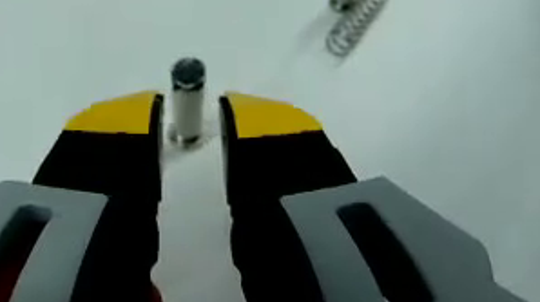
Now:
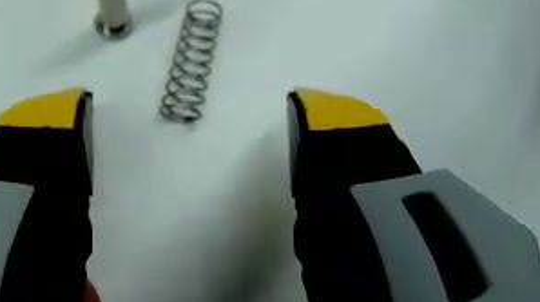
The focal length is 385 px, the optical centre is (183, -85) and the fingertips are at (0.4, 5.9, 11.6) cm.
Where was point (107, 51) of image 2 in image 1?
[182, 160]
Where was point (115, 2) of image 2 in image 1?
[191, 126]
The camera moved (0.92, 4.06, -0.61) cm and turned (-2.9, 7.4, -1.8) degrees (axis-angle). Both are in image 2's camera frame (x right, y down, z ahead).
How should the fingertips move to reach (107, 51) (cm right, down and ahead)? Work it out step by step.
Same point in image 1: (182, 160)
Lens distortion: too large to triangulate
Depth by eye: about 14.8 cm
Right of the camera: about -3.1 cm
Down from the camera: about 5.6 cm
From the fingertips = (right, down, depth) - fingertips = (-3.1, 5.6, 14.8) - (0.4, 5.9, 11.6) = (-3.5, -0.3, 3.2) cm
Between the fingers? no
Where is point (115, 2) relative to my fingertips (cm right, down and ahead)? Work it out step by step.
Same point in image 1: (191, 126)
Lens distortion: too large to triangulate
Depth by eye: about 13.9 cm
Right of the camera: about -2.6 cm
Down from the camera: about 3.3 cm
From the fingertips = (right, down, depth) - fingertips = (-2.6, 3.3, 13.9) - (0.4, 5.9, 11.6) = (-3.0, -2.6, 2.3) cm
Between the fingers? no
